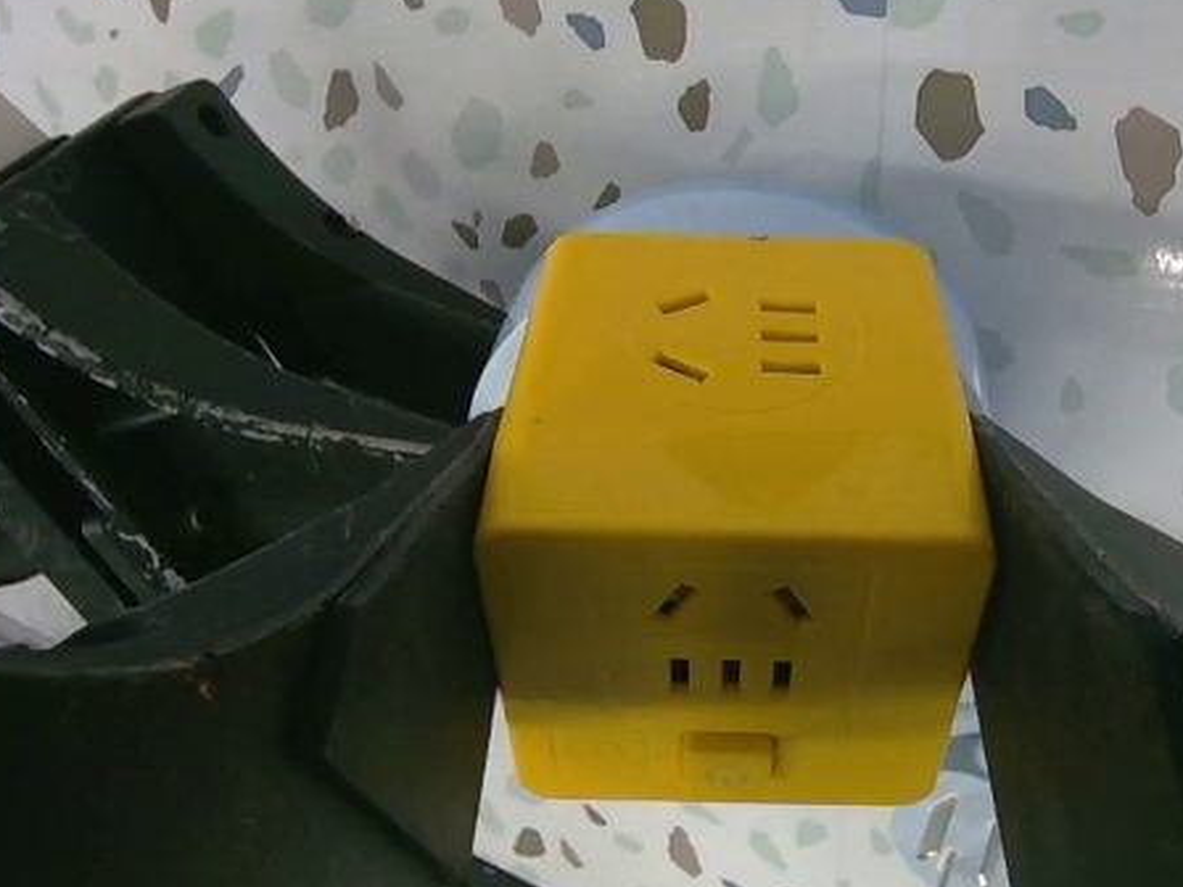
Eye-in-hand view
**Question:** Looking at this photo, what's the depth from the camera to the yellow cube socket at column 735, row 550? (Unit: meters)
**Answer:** 0.114

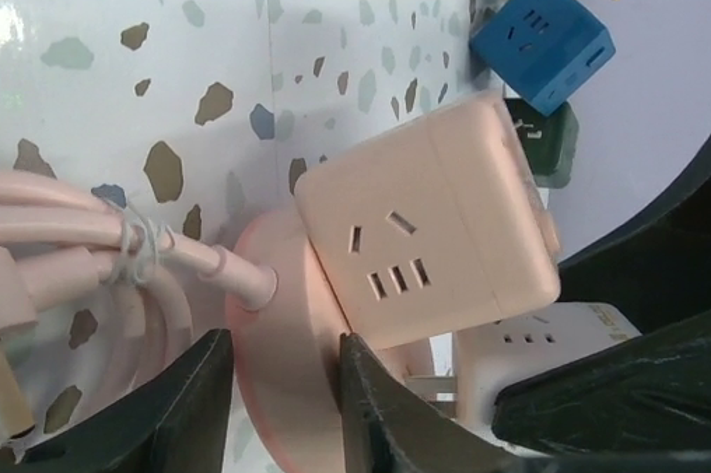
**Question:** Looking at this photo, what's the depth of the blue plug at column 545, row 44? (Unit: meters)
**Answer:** 0.335

